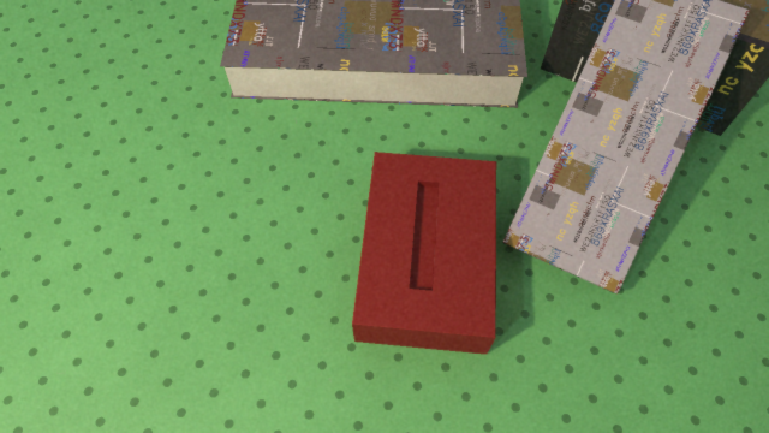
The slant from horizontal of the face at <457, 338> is 88 degrees.
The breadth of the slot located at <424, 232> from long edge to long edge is 0.5 inches.
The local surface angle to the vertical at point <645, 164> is 63 degrees.
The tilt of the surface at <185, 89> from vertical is 90 degrees.
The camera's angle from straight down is 29 degrees.
